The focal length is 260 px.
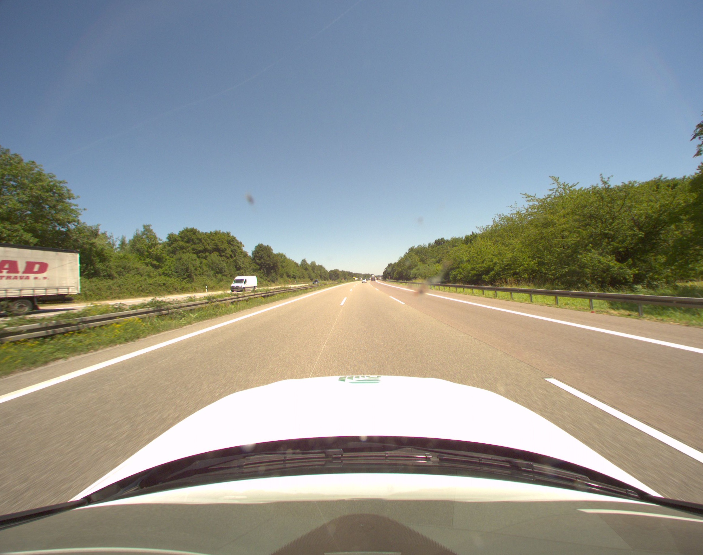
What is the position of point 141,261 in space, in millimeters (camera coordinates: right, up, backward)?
(-33082, 2233, -40418)

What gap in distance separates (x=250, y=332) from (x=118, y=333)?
11.4 feet

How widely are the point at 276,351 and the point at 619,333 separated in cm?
878

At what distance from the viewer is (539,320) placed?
8.81 m

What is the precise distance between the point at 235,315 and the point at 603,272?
22.3 m

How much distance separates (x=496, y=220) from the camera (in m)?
41.8

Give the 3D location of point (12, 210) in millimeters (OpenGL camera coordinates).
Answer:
(-32323, 6065, -24714)

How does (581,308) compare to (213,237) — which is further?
(213,237)

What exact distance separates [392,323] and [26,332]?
906 centimetres

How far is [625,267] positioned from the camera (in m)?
18.6

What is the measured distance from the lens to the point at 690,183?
12631 millimetres

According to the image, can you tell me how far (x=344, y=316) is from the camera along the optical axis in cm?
1072

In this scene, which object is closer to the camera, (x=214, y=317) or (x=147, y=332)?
(x=147, y=332)

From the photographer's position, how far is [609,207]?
1953 centimetres

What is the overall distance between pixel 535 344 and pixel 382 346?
11.0 ft

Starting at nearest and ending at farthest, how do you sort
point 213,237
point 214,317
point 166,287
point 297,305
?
point 214,317 → point 297,305 → point 166,287 → point 213,237

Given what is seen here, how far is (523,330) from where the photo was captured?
7.29 metres

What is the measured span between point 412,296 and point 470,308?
28.8 feet

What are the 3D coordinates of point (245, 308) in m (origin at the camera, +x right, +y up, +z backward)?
(-6.38, -1.84, -15.17)

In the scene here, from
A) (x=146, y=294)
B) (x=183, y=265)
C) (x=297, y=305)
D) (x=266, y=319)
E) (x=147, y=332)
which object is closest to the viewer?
(x=147, y=332)

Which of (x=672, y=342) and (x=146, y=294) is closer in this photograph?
(x=672, y=342)

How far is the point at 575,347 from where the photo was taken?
550 cm

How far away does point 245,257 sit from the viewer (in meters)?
77.5
